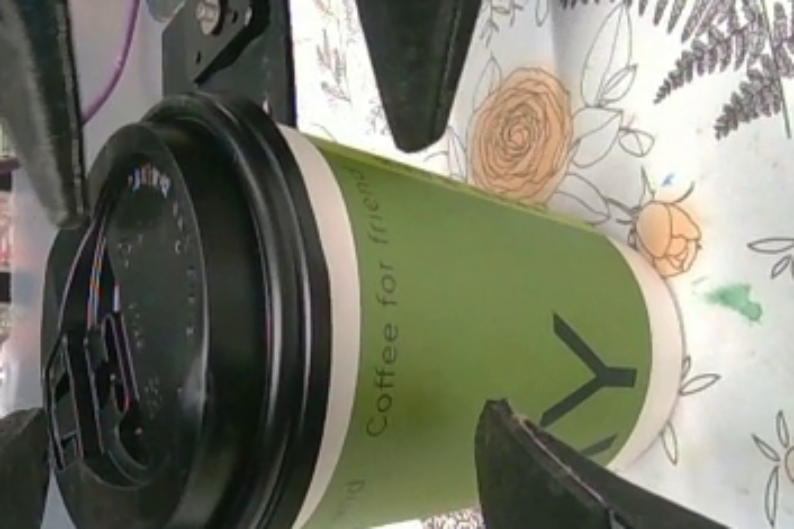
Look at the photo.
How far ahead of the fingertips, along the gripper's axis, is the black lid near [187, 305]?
0.3 inches

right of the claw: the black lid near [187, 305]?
No

